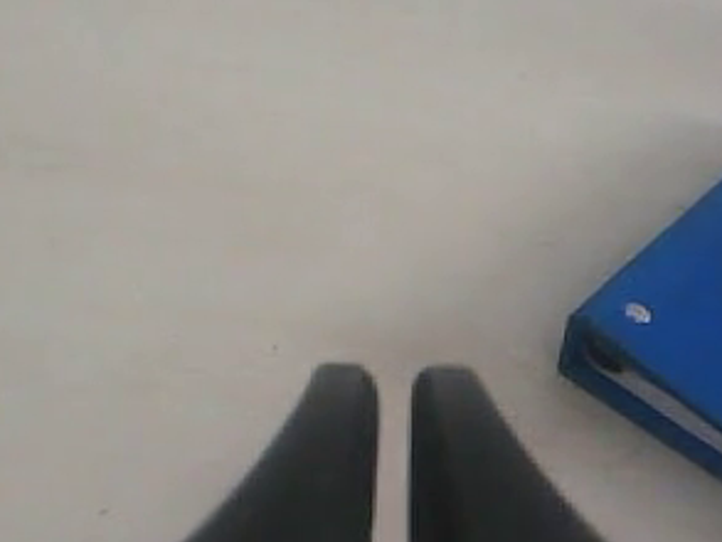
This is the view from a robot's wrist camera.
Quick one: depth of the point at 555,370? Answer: 38.1 cm
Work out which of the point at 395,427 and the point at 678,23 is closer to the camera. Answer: the point at 395,427
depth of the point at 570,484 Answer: 34.9 cm
